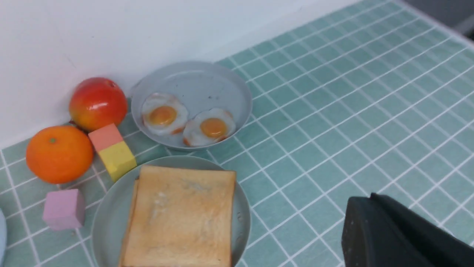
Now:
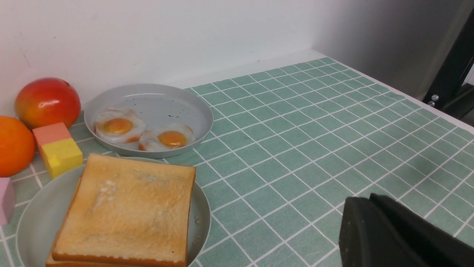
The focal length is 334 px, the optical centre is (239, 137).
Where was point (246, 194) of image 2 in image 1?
[284, 185]
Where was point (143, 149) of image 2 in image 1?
[188, 143]
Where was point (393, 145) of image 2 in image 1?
[442, 116]
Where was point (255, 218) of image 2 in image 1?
[292, 212]
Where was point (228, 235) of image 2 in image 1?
[267, 231]
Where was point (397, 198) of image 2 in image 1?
[437, 182]
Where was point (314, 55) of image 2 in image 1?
out of view
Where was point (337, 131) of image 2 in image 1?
[380, 102]
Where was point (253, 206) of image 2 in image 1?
[291, 199]
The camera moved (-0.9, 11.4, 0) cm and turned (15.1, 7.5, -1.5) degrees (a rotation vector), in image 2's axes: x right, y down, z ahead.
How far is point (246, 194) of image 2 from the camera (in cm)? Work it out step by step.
Match in image 1: (284, 185)
Lens distortion: small
Corrected for the turn = (284, 185) rotated by (-15.1, -7.5, 1.5) degrees = (239, 281)
Shift in y = 281 - 194 = 87 px
Pixels from centre = 281 - 137 = 144 px
Depth = (focal length · move down - pixels from centre · move ahead) / shift = (334 · 11.4 - 144 · 0) / 87 = (3807.6 - 0) / 87 = 3807.6 / 87 = 43.8 cm
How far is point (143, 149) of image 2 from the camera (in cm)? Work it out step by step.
Match in image 1: (188, 143)
Lens distortion: small
Corrected for the turn = (188, 143) rotated by (-15.1, -7.5, 1.5) degrees = (137, 233)
Shift in y = 233 - 149 = 84 px
Pixels from centre = 233 - 137 = 96 px
Depth = (focal length · move down - pixels from centre · move ahead) / shift = (334 · 11.4 - 96 · 0) / 84 = (3807.6 - 0) / 84 = 3807.6 / 84 = 45.3 cm
